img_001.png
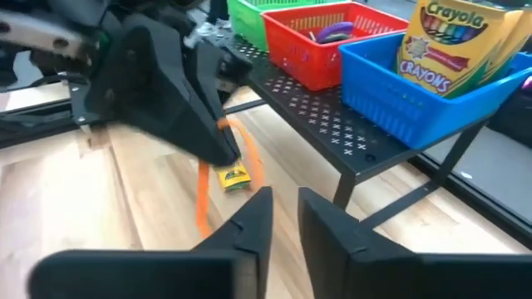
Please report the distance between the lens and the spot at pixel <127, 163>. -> I'd estimate 38.9 centimetres.
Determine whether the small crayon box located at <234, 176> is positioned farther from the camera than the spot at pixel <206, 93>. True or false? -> true
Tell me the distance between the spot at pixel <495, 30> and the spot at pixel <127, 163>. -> That's roughly 43.3 centimetres.
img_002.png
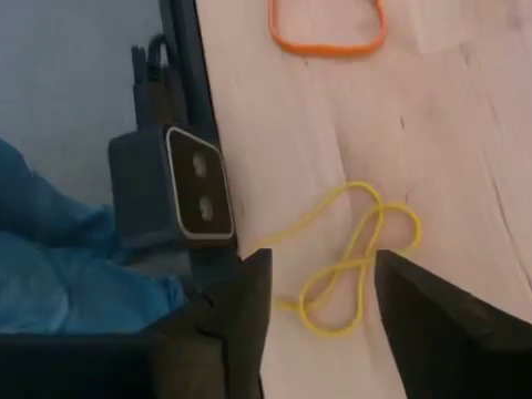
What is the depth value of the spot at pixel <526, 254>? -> The depth is 14.0 centimetres.
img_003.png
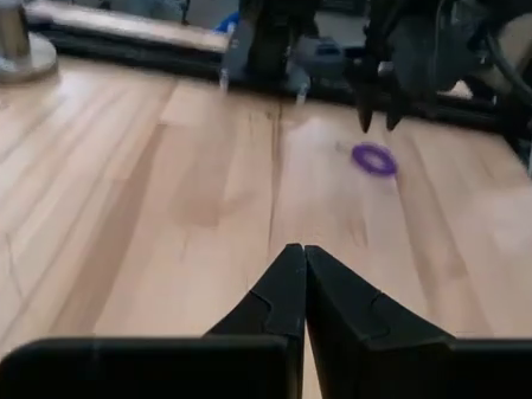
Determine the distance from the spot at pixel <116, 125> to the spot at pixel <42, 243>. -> Roughly 17.5 centimetres.
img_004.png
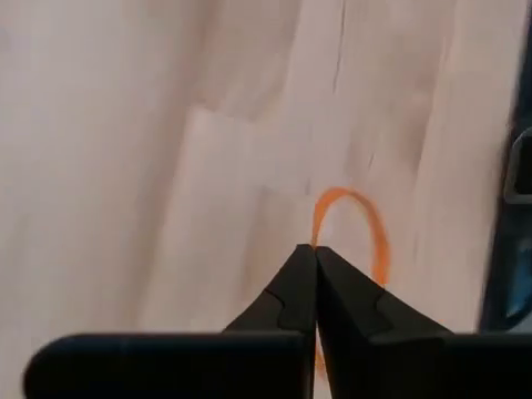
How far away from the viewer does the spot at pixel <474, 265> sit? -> Around 21.3 centimetres.
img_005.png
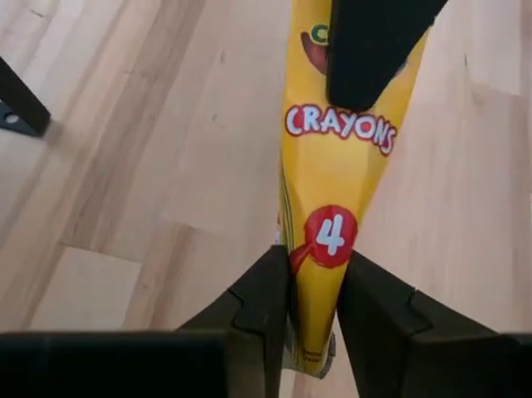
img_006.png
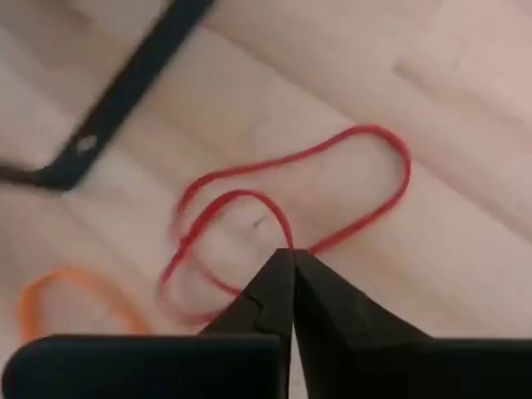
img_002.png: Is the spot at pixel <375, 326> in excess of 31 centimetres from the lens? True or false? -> false
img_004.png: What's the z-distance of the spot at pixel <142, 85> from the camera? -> The spot at pixel <142, 85> sits about 19.8 centimetres away.
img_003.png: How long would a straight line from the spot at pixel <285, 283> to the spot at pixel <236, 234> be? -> The distance is about 25.7 centimetres.
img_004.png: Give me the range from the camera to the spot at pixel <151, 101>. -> Depth: 19.8 centimetres.
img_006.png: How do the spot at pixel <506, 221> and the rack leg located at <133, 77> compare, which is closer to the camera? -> The spot at pixel <506, 221> is nearer the lens.
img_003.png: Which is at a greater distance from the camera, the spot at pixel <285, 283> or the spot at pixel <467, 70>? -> The spot at pixel <467, 70> is further.
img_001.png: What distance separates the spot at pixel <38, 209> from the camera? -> It's roughly 32.4 centimetres from the lens.
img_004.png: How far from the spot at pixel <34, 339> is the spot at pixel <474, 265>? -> They're about 24.8 centimetres apart.
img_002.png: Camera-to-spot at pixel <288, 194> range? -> Close to 16.9 centimetres.
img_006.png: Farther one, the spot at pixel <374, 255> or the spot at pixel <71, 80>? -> The spot at pixel <71, 80> is deeper.
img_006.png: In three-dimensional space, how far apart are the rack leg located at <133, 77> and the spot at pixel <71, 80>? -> ~2.9 centimetres
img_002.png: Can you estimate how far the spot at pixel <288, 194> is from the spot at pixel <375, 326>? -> About 7.1 centimetres apart.
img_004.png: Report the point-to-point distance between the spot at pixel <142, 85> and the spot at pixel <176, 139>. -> I get 3.4 centimetres.
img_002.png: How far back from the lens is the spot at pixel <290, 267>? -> It's roughly 16.5 centimetres from the lens.
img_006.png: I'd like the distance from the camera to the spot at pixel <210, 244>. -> I'd say 13.0 centimetres.
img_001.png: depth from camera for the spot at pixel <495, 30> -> Roughly 20.5 centimetres from the viewpoint.
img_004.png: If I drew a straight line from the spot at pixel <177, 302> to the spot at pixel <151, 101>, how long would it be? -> About 11.0 centimetres apart.
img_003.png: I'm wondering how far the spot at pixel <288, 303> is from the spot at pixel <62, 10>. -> Straight line: 71.3 centimetres.
